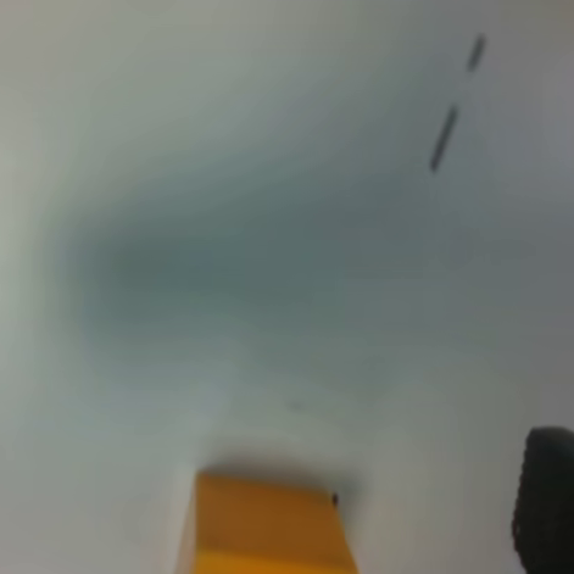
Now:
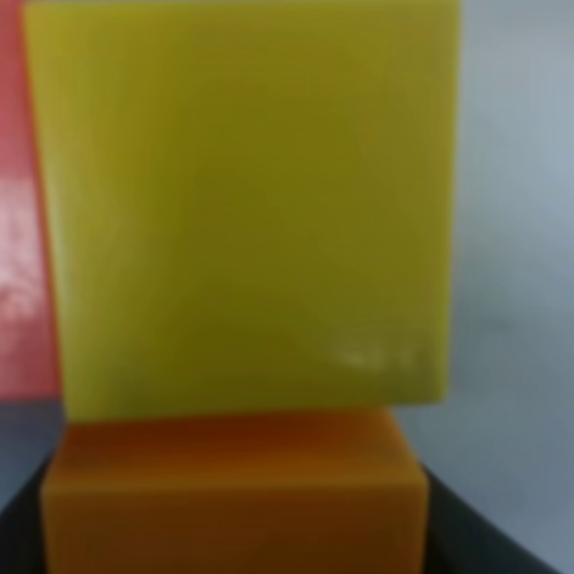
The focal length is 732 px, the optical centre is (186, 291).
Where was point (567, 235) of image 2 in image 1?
out of view
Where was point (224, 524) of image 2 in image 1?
out of view
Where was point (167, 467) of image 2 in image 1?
out of view
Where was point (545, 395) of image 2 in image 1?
out of view
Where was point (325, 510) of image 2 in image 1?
out of view
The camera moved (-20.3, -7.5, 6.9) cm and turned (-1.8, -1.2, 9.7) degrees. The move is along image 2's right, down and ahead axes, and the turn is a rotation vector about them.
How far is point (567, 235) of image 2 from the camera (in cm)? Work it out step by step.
Match in image 1: out of view, so can't triangulate
Depth ~ 10.4 cm
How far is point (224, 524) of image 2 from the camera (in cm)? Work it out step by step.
Match in image 1: out of view, so can't triangulate
Depth ~ 8.5 cm
